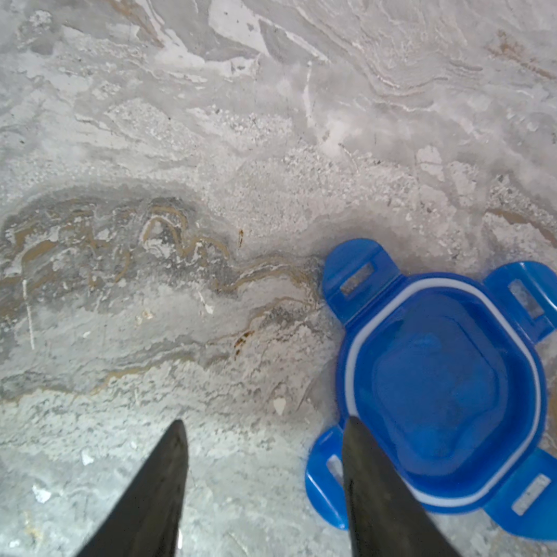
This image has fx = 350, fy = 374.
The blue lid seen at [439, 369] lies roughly 9.1 centimeters from the fingertips.
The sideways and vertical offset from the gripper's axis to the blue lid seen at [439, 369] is 7.2 centimeters to the right and 2.5 centimeters down.
